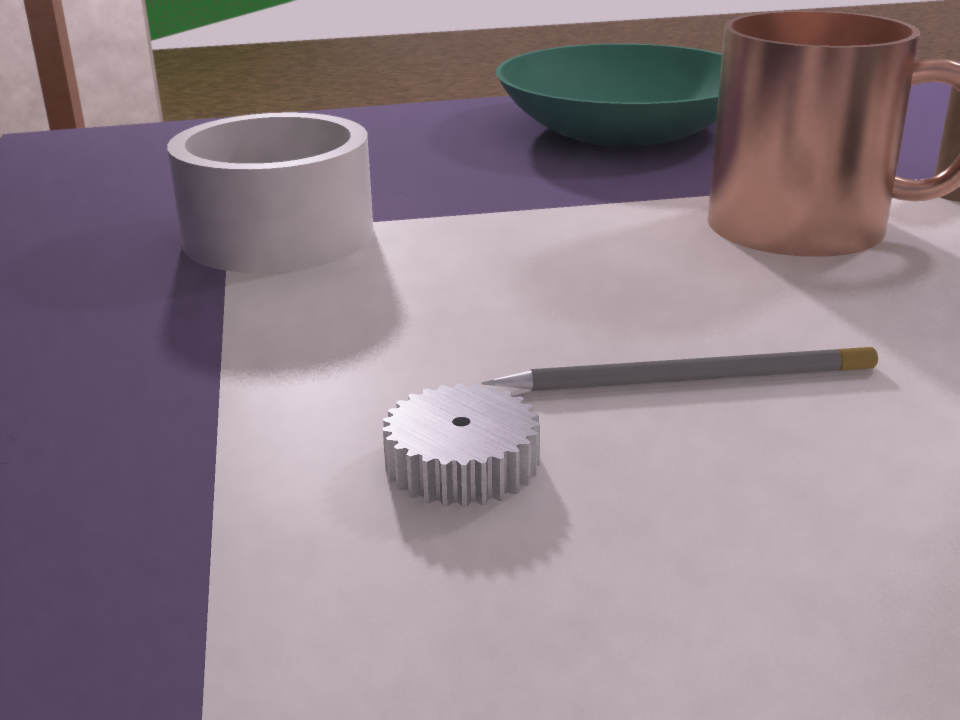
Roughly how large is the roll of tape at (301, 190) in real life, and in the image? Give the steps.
Real size ≈ 8.8 cm
Opposite edges: (175, 200), (370, 185)
Size in the image = sqrt((370 - 175)^2 + (200 - 185)^2) = 196 px
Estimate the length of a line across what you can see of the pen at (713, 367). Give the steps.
Real size ≈ 14.4 cm
Opposite edges: (481, 383), (877, 356)
Size in the image = sqrt((877 - 481)^2 + (383 - 356)^2) = 397 px
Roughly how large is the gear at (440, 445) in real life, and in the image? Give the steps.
Real size ≈ 4.7 cm
Opposite edges: (384, 445), (539, 445)
Size in the image = 539 - 384 = 155 px
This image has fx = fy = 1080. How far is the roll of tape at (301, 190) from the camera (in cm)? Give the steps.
Depth = focal length * real size / size in the image = 1080 * 8.8 / 196 = 48.5 cm
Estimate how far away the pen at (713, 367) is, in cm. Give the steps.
Depth = focal length * real size / size in the image = 1080 * 14.4 / 397 = 39.2 cm
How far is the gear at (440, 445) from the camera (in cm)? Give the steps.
Depth = focal length * real size / size in the image = 1080 * 4.7 / 155 = 32.7 cm
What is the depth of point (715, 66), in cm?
69.7
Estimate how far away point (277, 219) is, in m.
0.473
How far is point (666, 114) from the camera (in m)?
0.599
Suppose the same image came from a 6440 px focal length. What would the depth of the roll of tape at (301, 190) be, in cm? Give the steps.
Depth = focal length * real size / size in the image = 6440 * 8.8 / 196 = 289.1 cm
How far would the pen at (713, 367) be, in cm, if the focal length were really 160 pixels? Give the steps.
Depth = focal length * real size / size in the image = 160 * 14.4 / 397 = 5.8 cm
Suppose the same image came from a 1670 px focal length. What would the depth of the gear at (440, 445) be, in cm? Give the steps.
Depth = focal length * real size / size in the image = 1670 * 4.7 / 155 = 50.6 cm
